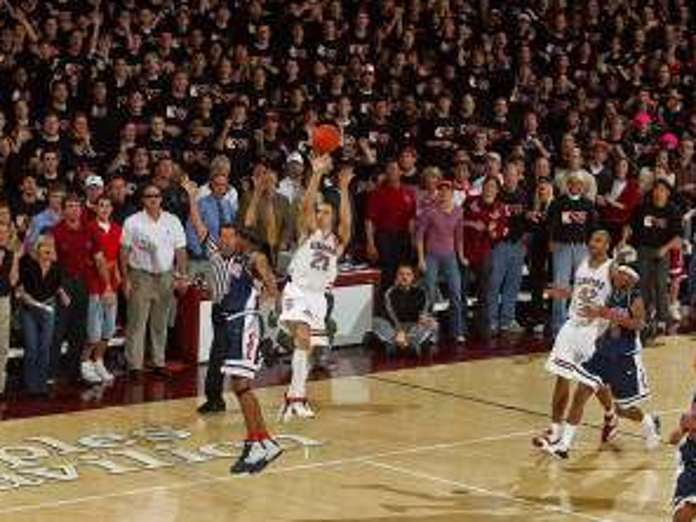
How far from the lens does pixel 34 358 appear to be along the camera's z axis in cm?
2295

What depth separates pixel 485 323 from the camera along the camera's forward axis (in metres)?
26.5

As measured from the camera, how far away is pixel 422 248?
85.0ft

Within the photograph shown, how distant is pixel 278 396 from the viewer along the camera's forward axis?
23538 millimetres

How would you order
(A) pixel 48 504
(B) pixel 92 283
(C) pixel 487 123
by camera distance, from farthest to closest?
(C) pixel 487 123 > (B) pixel 92 283 > (A) pixel 48 504

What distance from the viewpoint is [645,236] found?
1047 inches

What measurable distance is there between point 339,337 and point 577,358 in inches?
208

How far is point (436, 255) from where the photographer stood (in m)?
25.9

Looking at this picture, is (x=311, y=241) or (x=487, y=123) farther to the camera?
(x=487, y=123)

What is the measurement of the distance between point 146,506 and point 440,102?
387 inches

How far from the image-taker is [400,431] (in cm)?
2219

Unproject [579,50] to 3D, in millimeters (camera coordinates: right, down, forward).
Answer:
(2956, -2686, 30875)

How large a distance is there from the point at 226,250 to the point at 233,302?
47 cm

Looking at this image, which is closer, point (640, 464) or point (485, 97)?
point (640, 464)

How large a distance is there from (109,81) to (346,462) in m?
6.90

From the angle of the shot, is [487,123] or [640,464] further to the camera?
[487,123]

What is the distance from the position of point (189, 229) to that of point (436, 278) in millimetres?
2861

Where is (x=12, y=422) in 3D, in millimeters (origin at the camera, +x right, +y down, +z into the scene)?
(-3059, 1470, 22037)

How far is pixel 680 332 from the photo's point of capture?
89.1 ft

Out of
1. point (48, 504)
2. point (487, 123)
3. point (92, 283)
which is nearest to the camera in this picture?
point (48, 504)

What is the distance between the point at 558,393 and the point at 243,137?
21.1 ft

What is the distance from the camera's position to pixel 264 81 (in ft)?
89.4

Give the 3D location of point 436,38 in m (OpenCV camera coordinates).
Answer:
(1.10, -2.77, 30.13)
